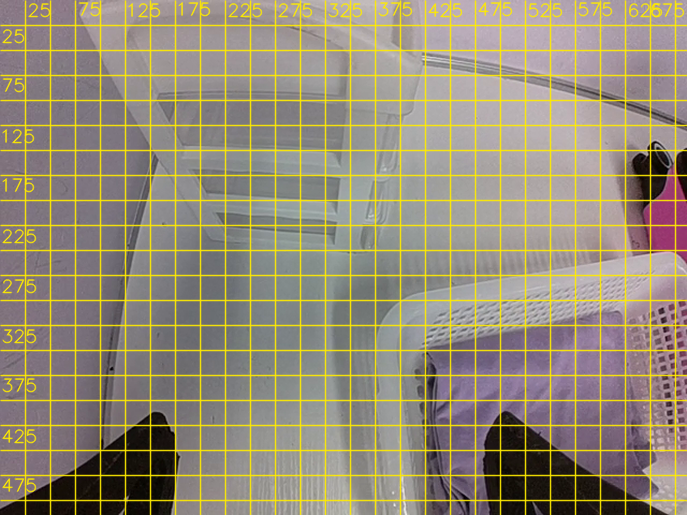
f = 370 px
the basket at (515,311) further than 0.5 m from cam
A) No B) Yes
A
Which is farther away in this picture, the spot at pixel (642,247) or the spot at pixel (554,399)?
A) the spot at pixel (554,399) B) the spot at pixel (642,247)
B
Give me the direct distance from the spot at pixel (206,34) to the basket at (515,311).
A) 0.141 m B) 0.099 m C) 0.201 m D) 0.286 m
D
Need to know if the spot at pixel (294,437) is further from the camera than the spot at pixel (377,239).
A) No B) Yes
A
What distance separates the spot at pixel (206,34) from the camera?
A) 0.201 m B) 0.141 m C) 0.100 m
B
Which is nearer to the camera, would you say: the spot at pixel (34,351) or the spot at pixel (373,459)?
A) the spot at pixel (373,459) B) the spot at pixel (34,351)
B
